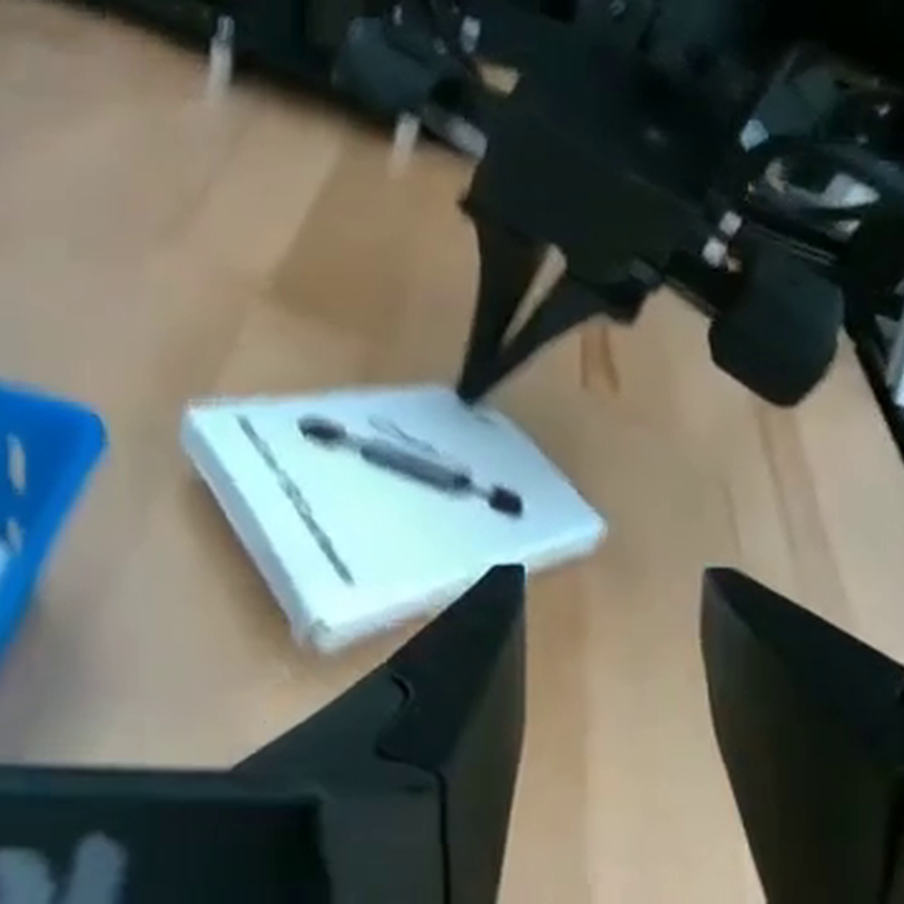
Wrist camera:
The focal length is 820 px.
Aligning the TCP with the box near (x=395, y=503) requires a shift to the left.
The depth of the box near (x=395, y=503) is 25 centimeters.
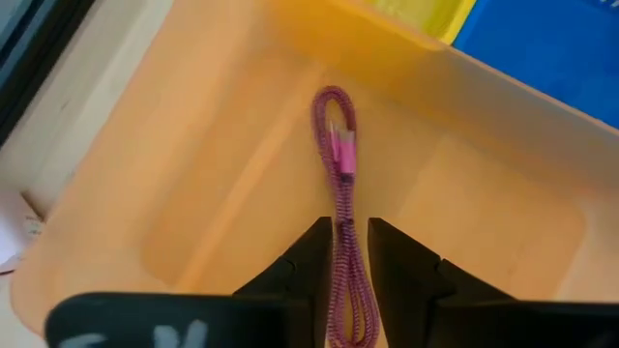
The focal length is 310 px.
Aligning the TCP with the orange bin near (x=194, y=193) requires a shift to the left.
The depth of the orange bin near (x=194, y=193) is 19 centimeters.
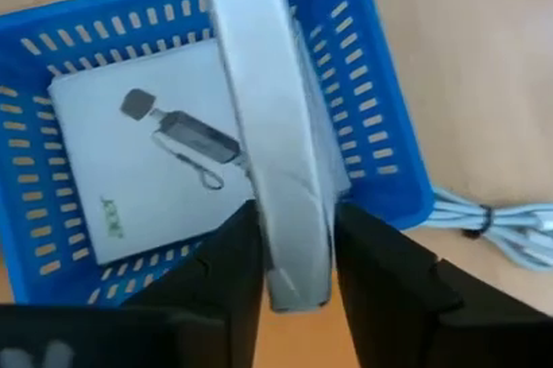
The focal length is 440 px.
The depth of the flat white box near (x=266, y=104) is 9 centimeters.
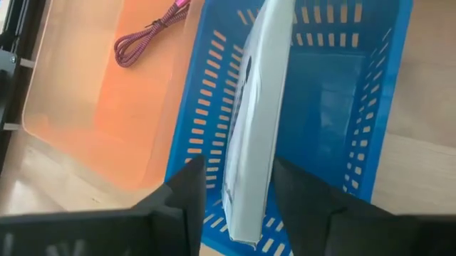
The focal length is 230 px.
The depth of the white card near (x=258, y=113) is 9 centimeters.
